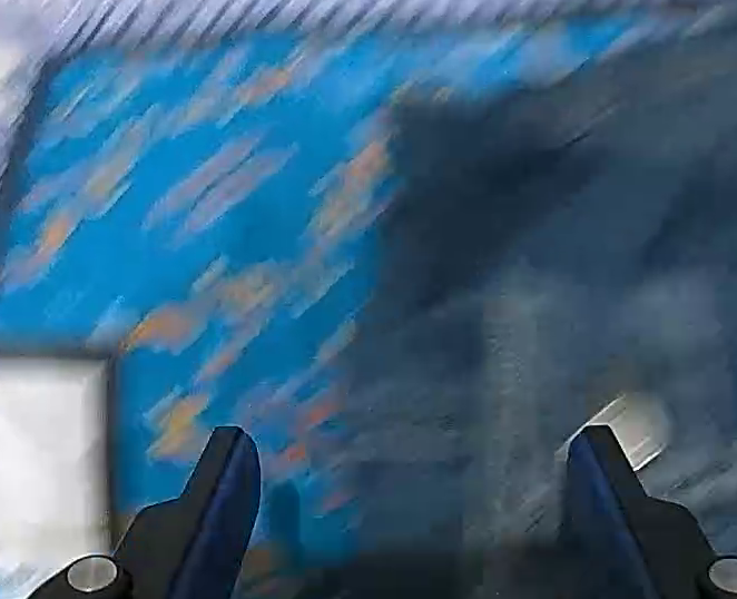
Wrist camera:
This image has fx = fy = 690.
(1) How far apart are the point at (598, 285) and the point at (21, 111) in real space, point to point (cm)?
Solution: 17.0 centimetres.
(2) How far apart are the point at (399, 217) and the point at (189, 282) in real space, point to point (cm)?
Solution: 5.3 centimetres.
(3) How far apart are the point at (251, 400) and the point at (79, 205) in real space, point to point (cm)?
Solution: 6.9 centimetres.
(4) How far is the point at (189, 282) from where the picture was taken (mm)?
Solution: 164 millimetres.
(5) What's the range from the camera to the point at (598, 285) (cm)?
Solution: 15.3 centimetres.
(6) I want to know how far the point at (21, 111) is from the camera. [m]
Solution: 0.182 metres.
